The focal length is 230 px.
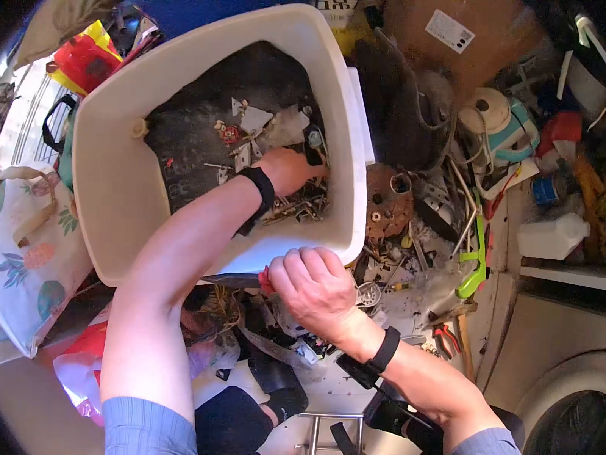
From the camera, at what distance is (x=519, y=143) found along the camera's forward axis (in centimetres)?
41.9

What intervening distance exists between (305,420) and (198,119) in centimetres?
101.3

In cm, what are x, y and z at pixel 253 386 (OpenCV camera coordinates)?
(-14.3, 44.5, 53.3)

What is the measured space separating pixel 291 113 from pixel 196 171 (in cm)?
28.6

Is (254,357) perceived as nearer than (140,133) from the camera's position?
No

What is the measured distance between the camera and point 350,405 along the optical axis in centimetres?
56.8

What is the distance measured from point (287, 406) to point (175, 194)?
663 mm

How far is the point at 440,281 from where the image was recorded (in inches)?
22.01

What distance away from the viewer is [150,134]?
542mm

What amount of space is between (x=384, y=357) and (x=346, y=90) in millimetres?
345

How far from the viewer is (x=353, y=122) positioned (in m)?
0.26

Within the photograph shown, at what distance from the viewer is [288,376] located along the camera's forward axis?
53.2 cm

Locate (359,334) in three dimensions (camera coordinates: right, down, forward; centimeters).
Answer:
(7.3, 13.9, 27.7)

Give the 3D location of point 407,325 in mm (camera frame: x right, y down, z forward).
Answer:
(295, 277, 572)

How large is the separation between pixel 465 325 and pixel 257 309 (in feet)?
1.98

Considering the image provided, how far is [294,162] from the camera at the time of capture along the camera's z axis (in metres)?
0.40

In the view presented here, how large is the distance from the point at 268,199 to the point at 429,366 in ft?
1.07

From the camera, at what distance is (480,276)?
1.516 feet

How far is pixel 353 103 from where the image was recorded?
25.3cm
